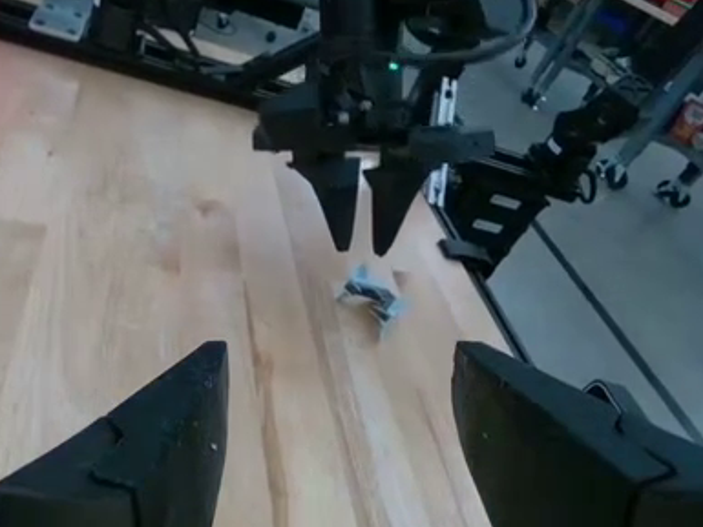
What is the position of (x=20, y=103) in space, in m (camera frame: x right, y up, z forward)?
(-0.287, 0.140, 0.479)

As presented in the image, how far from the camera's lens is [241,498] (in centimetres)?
29.6

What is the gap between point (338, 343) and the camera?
0.42 m

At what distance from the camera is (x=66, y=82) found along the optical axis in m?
0.54

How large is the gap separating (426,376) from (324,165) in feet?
0.56

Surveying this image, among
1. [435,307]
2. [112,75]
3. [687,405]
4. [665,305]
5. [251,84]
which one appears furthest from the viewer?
[665,305]

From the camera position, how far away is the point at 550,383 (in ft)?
0.29

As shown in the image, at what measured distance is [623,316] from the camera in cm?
270.0

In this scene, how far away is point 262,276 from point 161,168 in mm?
144

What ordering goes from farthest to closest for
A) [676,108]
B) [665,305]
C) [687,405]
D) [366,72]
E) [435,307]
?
[676,108], [665,305], [687,405], [435,307], [366,72]

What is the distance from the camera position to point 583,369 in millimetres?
2245

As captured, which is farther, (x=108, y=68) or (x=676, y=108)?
(x=676, y=108)

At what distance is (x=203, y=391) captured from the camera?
0.270 feet

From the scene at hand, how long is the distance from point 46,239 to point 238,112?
1.049ft

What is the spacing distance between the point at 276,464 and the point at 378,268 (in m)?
0.23

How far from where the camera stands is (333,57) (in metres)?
0.38

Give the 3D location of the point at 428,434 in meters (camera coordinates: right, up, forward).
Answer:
(0.048, -0.111, 0.391)

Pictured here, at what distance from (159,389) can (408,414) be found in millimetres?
333

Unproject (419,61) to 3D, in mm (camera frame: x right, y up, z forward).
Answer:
(42, 129, 381)

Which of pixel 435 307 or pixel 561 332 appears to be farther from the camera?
pixel 561 332

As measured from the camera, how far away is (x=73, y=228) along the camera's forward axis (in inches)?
15.38

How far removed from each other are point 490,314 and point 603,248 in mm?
2899

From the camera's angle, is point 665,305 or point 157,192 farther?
point 665,305
